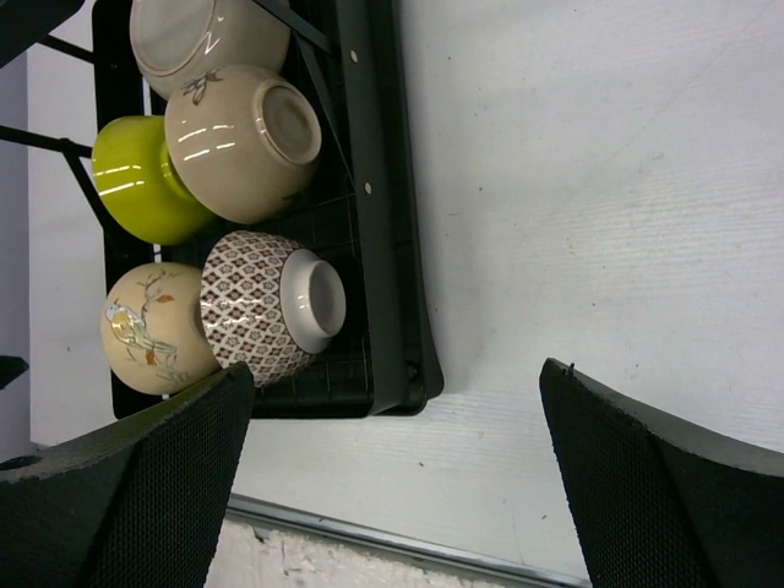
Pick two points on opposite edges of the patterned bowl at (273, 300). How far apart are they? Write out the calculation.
Real size ≈ 9.4 cm
Edge pixels: (203, 273), (327, 342)
Size in the image = √((327 − 203)² + (342 − 273)²) = 142 px
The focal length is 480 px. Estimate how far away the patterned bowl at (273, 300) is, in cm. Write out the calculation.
Distance from the camera = focal length × real size / size in the image = 480 × 9.4 / 142 = 31.8 cm
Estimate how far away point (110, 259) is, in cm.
45.8
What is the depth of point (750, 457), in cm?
7.6
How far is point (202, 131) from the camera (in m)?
0.32
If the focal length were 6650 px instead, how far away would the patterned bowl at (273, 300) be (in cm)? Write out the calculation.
Distance from the camera = focal length × real size / size in the image = 6650 × 9.4 / 142 = 440.2 cm
